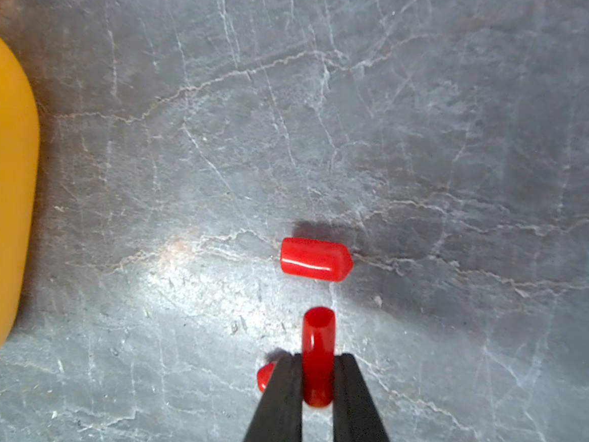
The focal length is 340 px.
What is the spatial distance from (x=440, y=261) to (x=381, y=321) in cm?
2.9

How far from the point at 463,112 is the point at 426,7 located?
0.032 metres

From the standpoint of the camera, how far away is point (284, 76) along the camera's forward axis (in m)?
0.111

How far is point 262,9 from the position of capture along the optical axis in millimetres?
108

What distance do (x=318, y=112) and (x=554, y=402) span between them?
11.9cm

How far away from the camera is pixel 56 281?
15.5 cm

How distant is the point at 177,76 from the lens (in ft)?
0.396

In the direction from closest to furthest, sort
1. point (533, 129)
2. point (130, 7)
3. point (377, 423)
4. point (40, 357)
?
point (377, 423)
point (533, 129)
point (130, 7)
point (40, 357)

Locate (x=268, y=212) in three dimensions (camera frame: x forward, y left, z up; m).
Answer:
(0.123, 0.009, 0.004)

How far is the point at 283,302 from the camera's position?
13.0 cm

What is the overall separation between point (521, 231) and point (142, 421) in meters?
0.167

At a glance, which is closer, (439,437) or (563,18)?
(563,18)

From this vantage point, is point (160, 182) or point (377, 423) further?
point (160, 182)

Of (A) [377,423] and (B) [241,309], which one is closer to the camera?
(A) [377,423]

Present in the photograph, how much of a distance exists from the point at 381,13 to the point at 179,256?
108mm

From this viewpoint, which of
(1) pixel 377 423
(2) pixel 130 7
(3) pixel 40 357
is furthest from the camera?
(3) pixel 40 357

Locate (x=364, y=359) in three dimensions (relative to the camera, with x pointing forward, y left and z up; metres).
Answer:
(0.126, -0.026, -0.046)

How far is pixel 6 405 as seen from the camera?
0.588 feet

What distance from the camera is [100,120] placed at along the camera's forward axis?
0.133m

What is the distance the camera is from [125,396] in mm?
159

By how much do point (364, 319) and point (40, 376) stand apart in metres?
0.152

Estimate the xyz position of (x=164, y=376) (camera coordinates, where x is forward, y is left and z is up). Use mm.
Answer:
(151, 53, -59)

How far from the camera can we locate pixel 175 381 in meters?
0.150
